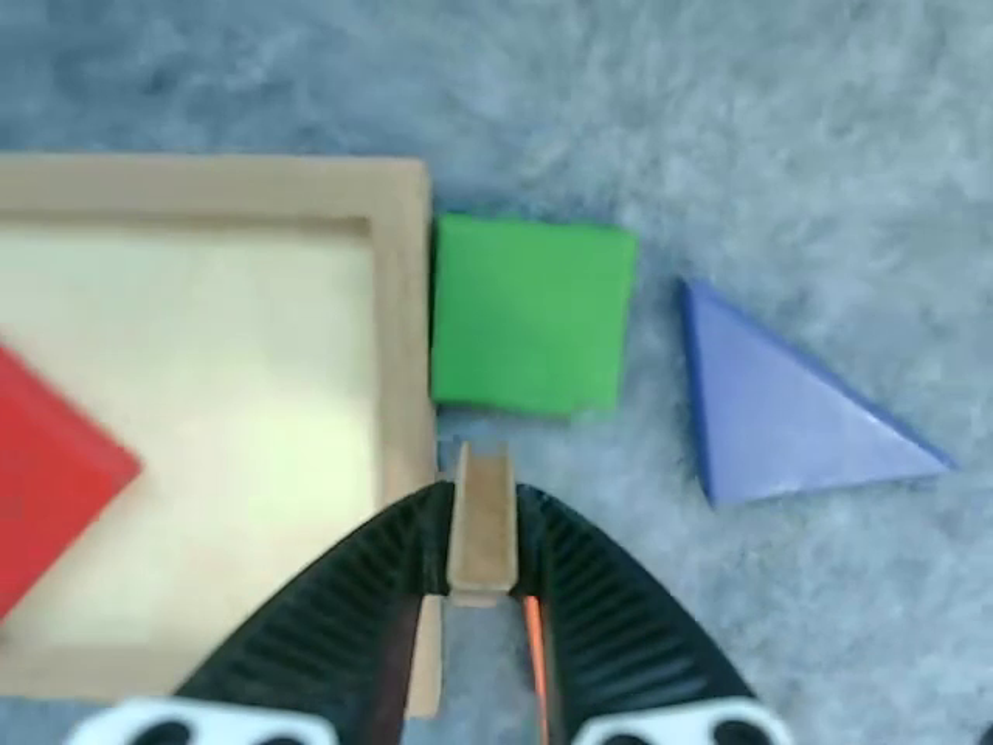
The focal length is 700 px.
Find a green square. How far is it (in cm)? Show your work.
Location: (532, 315)
Endpoints: (431, 308), (626, 324)
Apparent span = √((626 - 431)² + (324 - 308)²) = 196 px
Real span ≈ 3.6 cm
Depth = focal length × real span / apparent span = 700 × 3.6 / 196 = 12.9 cm
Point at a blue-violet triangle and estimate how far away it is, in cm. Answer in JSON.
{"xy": [778, 407], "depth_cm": 13.9}
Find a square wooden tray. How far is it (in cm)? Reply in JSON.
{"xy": [401, 309], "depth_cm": 12.9}
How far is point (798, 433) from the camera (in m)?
0.141
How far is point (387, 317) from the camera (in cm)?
13.0
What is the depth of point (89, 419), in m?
0.143
